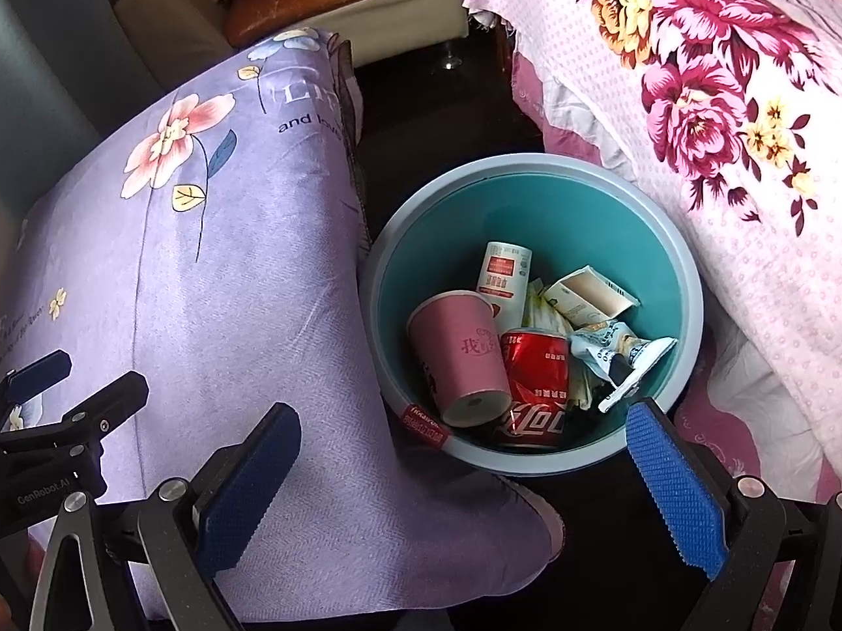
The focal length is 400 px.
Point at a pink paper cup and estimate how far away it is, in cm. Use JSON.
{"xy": [461, 356], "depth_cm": 28.1}
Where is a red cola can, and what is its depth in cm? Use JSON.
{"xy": [534, 387], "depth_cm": 30.2}
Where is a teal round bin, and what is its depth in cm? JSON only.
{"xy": [599, 224], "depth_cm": 32.5}
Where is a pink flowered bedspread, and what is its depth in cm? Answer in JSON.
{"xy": [797, 166], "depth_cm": 19.4}
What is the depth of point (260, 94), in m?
0.332
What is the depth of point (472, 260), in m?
0.380
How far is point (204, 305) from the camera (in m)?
0.220
